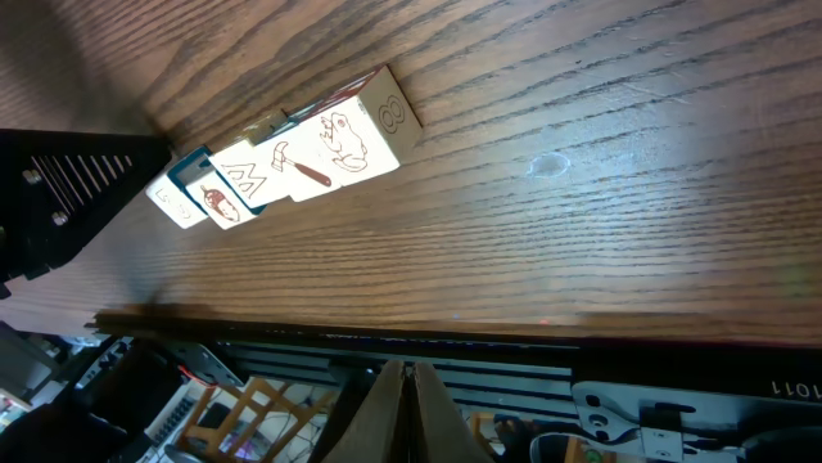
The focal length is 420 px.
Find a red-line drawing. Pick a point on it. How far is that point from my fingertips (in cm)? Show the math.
Where the fingertips would meet: pixel (406, 382), depth ≈ 9.5 cm
Red-line drawing: pixel (343, 142), depth ≈ 15.4 cm
Forward = object depth − fingertip depth = 15.4 − 9.5 = 5.9 cm
Right of the fingertips ≈ -2.3 cm
Down from the fingertips ≈ -6.7 cm
Straight-line distance = √(forward² + right² + down²) = √(5.9² + (-2.3)² + (-6.7)²) = 9.2 cm
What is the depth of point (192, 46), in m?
0.187
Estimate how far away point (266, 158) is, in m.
0.175
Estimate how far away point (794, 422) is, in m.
0.154
